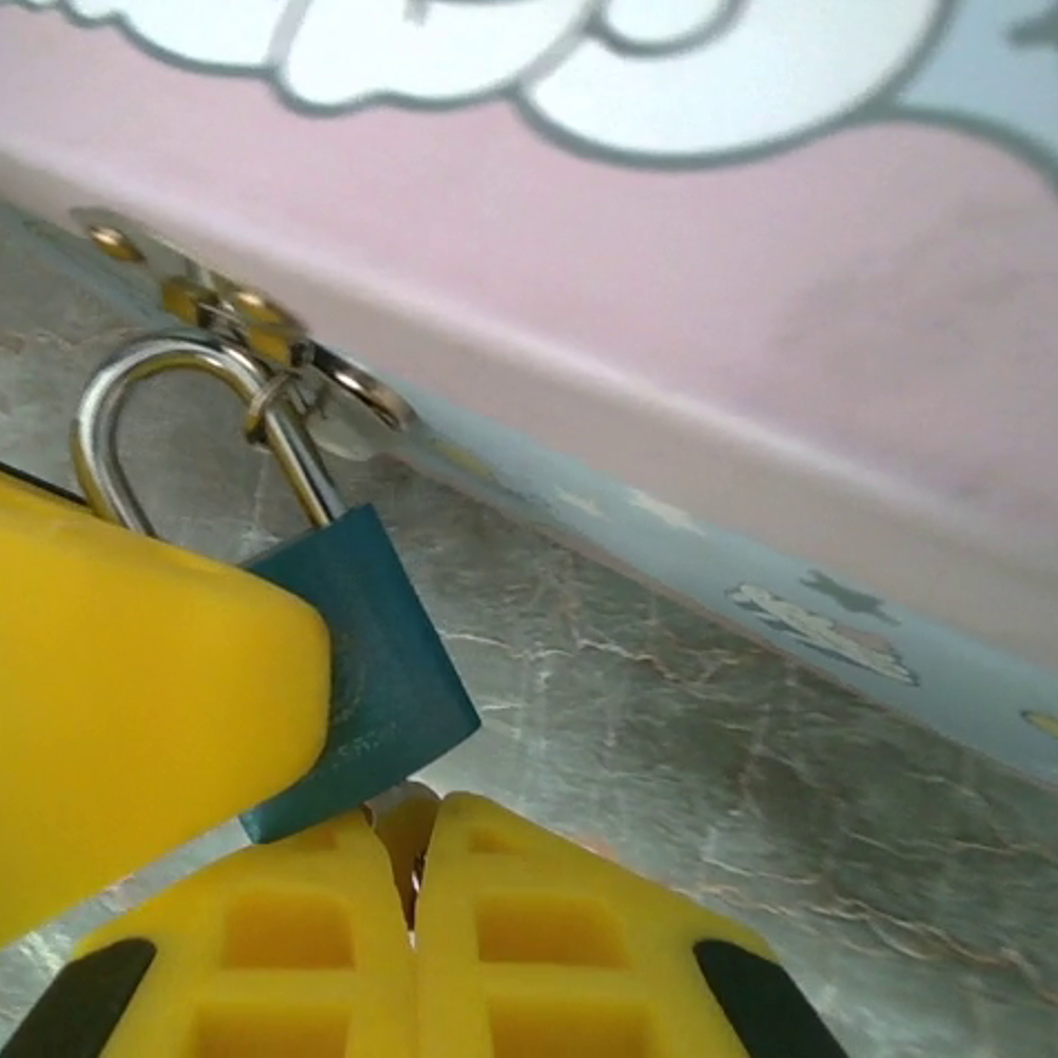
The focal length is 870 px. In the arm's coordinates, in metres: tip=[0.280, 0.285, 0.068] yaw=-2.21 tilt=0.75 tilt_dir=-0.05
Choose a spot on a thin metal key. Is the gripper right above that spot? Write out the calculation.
Thin metal key: pixel (408, 820)
Spot straight below the gripper: (569, 782)
Offset right in the picture ~ 0.003 m
Offset up in the picture ~ 0.005 m, after correcting for the viewing angle (in raw pixels, the point is below the landing spot)
Picture right, in the arm's axes = (cos(yaw), sin(yaw)) = (cos(-2.21), sin(-2.21)) = (-0.597, -0.803)
Picture up, in the arm's axes = (-sin(yaw), cos(yaw)) = (0.803, -0.597)
Move = offset right * picture right + offset up * picture up = 0.003 * (-0.597, -0.803) + 0.005 * (0.803, -0.597) = (0.002, -0.005) m
Goal = tip + move = (0.280, 0.285) + (0.002, -0.005) = (0.282, 0.280) m
Length of the move = sqrt(0.002**2 + (-0.005)**2) = 0.005 m
Lined up (within 0.02 m)? 0.005 < 0.02, so yes
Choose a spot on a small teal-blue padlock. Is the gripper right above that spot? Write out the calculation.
Small teal-blue padlock: pixel (375, 669)
Spot straight below the gripper: (569, 782)
Offset right in the picture ~ 0.002 m
Offset up in the picture ~ 0.019 m
Picture right, in the arm's axes = (cos(yaw), sin(yaw)) = (cos(-2.21), sin(-2.21)) = (-0.597, -0.803)
Picture up, in the arm's axes = (-sin(yaw), cos(yaw)) = (0.803, -0.597)
Move = offset right * picture right + offset up * picture up = 0.002 * (-0.597, -0.803) + 0.019 * (0.803, -0.597) = (0.014, -0.013) m
Goal = tip + move = (0.280, 0.285) + (0.014, -0.013) = (0.294, 0.272) m
Length of the move = sqrt(0.014**2 + (-0.013)**2) = 0.019 m
Lined up (within 0.02 m)? 0.019 < 0.02, so yes
